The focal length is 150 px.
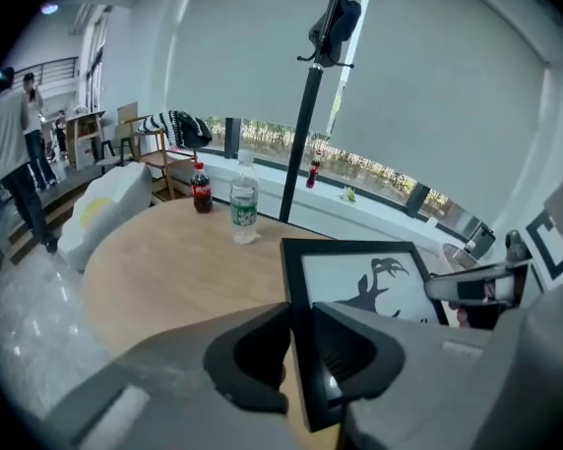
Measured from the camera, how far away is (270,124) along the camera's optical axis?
3.582ft

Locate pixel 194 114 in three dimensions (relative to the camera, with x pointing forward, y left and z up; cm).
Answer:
(109.5, 82.5, 101.9)

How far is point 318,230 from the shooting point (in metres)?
1.053

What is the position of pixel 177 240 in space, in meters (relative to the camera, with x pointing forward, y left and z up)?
(0.348, 0.272, -0.039)

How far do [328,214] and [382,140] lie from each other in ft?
2.006

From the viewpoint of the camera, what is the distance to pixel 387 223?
2.684ft

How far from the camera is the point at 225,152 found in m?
1.251

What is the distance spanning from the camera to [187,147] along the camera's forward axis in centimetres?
80.0

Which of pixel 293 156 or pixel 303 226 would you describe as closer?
pixel 293 156

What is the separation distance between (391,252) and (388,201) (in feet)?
3.709

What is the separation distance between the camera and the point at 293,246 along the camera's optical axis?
0.130 meters

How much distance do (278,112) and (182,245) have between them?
102.3cm

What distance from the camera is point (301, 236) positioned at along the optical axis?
0.437 meters

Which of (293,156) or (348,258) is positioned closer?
(348,258)

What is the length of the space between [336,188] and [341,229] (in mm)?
330

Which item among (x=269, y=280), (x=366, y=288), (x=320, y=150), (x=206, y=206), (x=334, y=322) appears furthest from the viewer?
(x=320, y=150)

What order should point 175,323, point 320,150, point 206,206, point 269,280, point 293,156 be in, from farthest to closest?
point 320,150 → point 293,156 → point 206,206 → point 269,280 → point 175,323

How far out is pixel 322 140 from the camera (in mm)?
1012

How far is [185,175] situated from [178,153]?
0.199 m

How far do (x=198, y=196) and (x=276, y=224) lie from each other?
0.834 ft

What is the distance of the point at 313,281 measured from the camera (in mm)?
116

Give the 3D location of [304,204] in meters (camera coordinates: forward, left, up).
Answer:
(0.980, -0.155, 0.137)

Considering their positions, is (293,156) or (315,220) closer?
(293,156)
